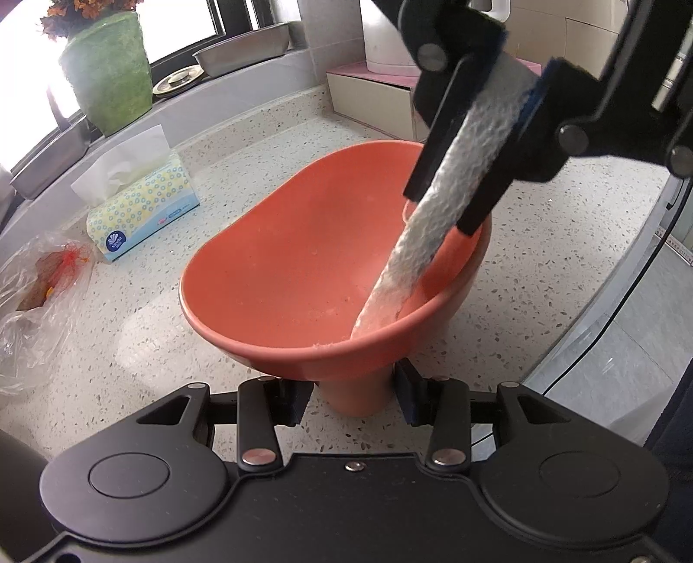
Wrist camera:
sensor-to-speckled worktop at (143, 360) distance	204 mm
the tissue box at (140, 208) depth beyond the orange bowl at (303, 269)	105 mm
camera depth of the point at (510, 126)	62 mm
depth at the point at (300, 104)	408 mm
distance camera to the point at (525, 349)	171 mm
